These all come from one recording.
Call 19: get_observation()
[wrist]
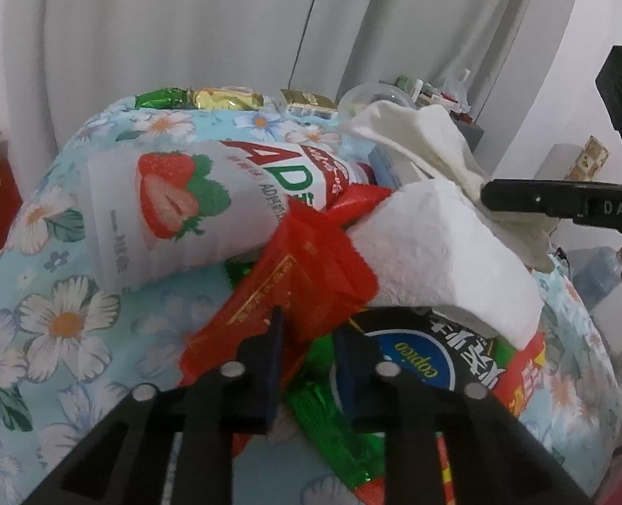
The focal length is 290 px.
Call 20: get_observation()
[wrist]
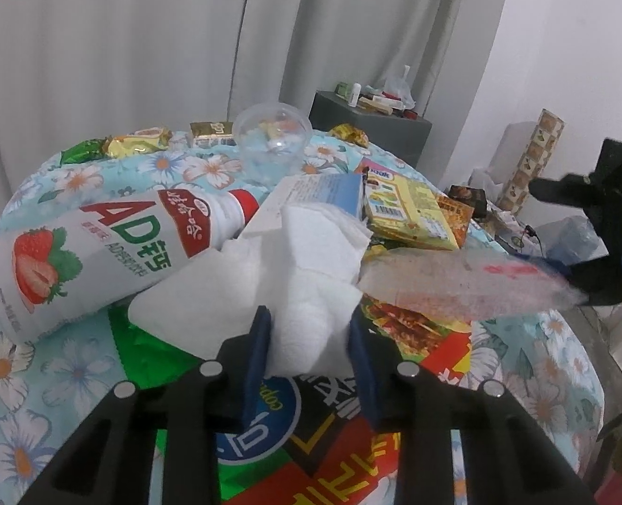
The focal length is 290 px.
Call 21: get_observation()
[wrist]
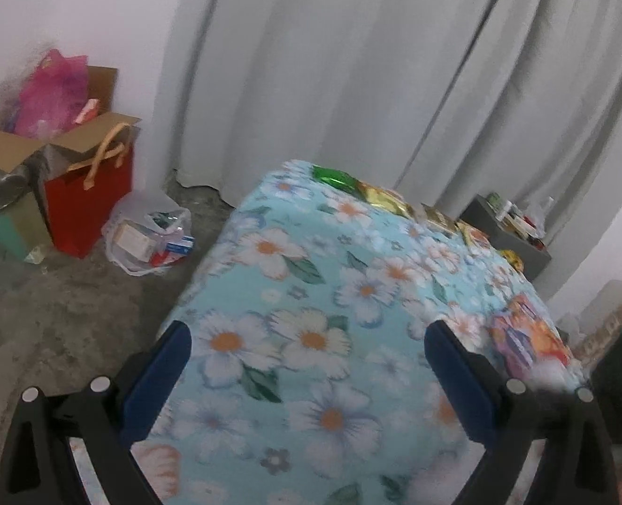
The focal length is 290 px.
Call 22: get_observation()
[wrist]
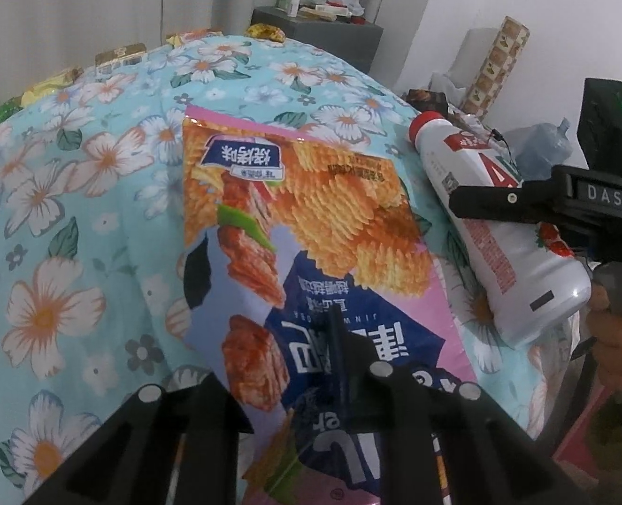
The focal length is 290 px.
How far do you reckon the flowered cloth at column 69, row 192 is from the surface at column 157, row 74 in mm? 181 millimetres
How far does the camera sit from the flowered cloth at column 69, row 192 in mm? 139 millimetres
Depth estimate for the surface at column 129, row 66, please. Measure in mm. 252 millimetres
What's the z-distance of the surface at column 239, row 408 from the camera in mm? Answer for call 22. 73 millimetres
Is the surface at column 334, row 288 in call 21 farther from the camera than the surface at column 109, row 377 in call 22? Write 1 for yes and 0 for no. 1
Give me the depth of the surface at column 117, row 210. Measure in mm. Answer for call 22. 141 millimetres
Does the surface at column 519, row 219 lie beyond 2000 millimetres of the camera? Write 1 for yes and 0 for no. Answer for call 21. 0
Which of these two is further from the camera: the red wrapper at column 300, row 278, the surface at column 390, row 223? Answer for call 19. The surface at column 390, row 223
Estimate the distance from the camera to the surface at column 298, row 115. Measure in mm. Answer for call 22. 225 millimetres
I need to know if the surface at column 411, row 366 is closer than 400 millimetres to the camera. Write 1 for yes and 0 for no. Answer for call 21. 1
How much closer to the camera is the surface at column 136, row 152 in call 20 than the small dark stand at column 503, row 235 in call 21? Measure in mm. 766 millimetres
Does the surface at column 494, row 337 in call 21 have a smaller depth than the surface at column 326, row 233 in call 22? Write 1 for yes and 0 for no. 0
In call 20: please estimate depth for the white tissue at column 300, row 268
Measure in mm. 119 millimetres
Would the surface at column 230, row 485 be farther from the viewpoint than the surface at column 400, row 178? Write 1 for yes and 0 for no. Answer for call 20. 0
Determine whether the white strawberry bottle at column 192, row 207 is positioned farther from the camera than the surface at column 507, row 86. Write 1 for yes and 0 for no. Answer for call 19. 0
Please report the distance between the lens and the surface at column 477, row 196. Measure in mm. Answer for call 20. 1359 millimetres
